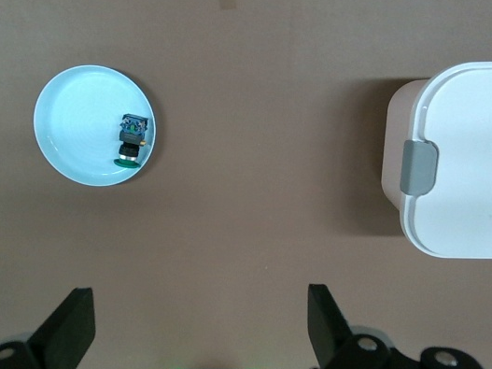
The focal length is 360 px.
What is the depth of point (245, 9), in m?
0.523
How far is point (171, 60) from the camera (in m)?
0.540
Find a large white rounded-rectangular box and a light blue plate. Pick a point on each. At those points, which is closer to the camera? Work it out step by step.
Large white rounded-rectangular box: pixel (452, 158), depth ~ 40.7 cm
Light blue plate: pixel (83, 104), depth ~ 55.5 cm
Compare the depths: 40.7 < 55.5
Closer: large white rounded-rectangular box
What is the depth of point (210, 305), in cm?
63.0
